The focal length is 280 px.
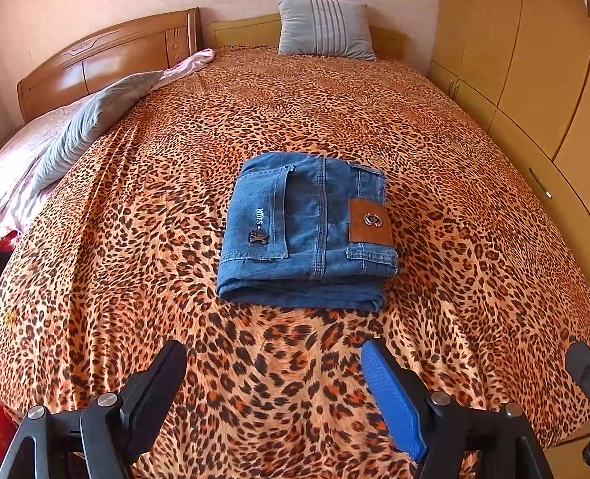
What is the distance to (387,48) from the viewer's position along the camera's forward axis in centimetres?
140.6

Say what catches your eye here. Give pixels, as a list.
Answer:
- leopard-print bed [473,239]

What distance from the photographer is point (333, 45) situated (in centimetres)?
122.7

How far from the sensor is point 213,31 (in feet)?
4.272

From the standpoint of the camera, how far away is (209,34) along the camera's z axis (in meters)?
1.316

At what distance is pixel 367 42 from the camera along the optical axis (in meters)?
1.221

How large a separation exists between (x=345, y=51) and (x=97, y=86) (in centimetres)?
158.5

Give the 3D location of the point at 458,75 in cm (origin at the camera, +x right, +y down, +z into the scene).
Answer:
(85.4, -85.5, 106.7)

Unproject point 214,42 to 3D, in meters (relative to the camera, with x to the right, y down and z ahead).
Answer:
(-0.460, -1.237, 1.358)

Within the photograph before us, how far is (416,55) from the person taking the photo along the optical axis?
1411 mm

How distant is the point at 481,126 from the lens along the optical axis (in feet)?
3.222

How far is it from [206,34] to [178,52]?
20.4cm

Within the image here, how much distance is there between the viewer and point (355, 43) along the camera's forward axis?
4.021ft
